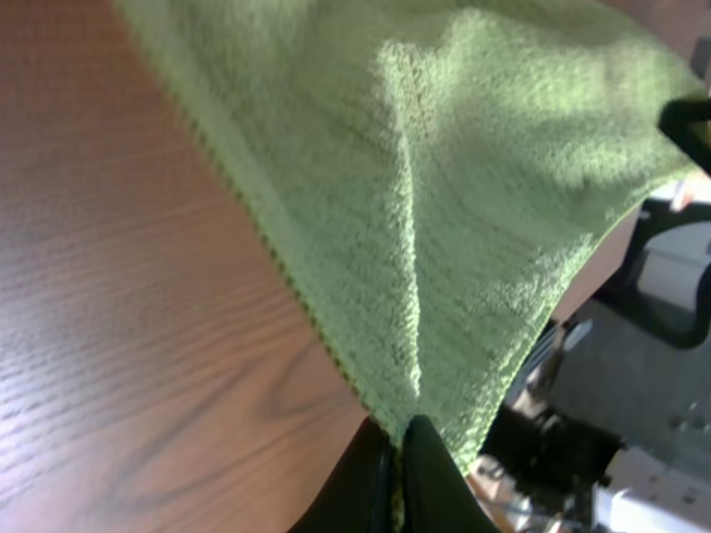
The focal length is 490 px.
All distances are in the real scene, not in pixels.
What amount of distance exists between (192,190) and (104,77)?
0.055 m

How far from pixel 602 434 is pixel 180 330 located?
0.432m

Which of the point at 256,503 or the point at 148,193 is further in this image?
the point at 256,503

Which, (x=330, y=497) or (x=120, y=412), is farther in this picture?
(x=120, y=412)

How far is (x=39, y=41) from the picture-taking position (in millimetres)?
158

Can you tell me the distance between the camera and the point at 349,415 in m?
0.384

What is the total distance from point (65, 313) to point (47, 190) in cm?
5.0

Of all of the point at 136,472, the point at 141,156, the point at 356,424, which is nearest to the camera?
the point at 141,156

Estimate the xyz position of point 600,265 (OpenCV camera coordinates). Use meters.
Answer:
(0.427, -0.001, 0.812)

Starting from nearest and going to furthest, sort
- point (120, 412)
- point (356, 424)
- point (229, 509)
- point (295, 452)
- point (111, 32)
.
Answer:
point (111, 32), point (120, 412), point (229, 509), point (295, 452), point (356, 424)

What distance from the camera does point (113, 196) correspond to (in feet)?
0.631

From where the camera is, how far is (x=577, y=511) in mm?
441

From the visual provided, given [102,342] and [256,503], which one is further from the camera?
[256,503]

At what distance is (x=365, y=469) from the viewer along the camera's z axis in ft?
0.229

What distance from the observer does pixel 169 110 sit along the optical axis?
19.4 centimetres

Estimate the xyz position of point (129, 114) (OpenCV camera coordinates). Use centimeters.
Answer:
(-8.3, -5.6, 18.5)

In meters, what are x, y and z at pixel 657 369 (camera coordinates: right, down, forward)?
(1.872, 0.636, 2.854)

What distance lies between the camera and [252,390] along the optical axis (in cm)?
29.3

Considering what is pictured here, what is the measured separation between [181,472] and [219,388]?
5.2 centimetres

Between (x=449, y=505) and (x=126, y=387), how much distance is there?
20.8 centimetres

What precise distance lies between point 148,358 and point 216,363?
39mm

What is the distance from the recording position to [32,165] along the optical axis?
0.556ft

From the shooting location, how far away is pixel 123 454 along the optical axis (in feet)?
0.799
